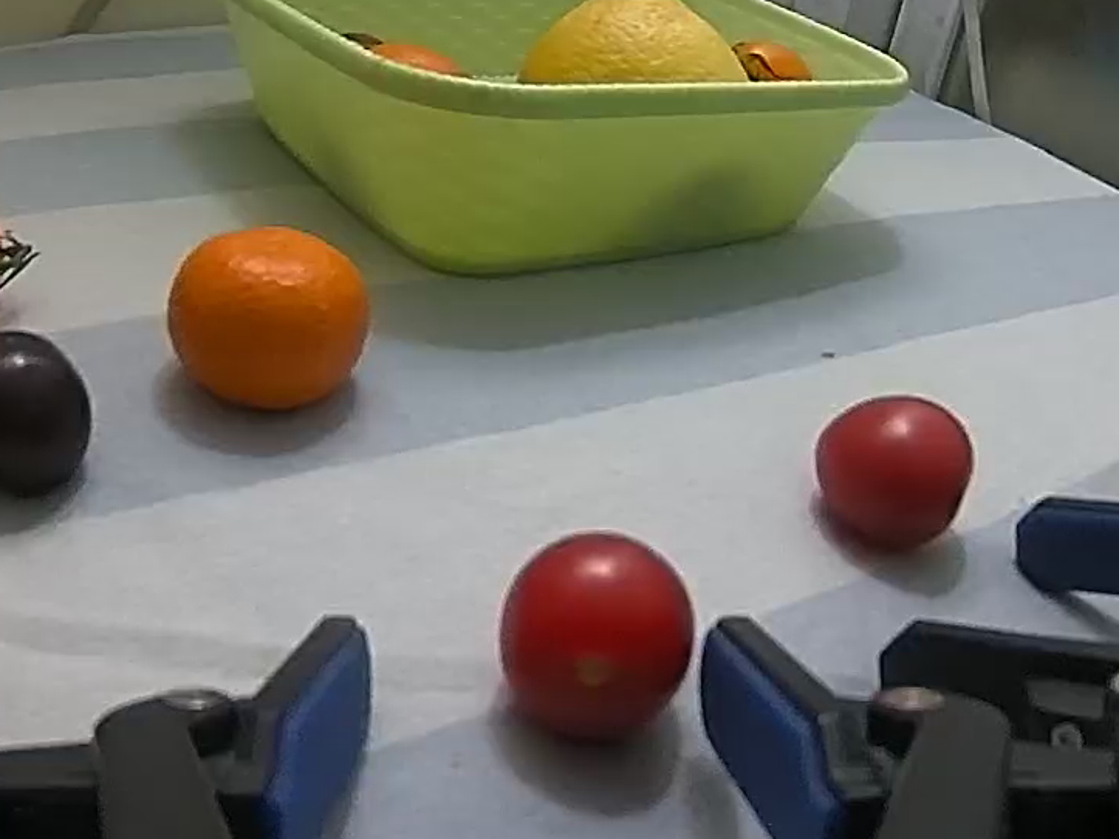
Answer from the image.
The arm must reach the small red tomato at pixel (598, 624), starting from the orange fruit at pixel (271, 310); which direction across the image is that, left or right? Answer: Right.
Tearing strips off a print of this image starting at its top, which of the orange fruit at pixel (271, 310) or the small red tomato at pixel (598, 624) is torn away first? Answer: The orange fruit.
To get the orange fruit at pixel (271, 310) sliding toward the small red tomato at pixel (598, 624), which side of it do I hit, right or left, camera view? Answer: Left.
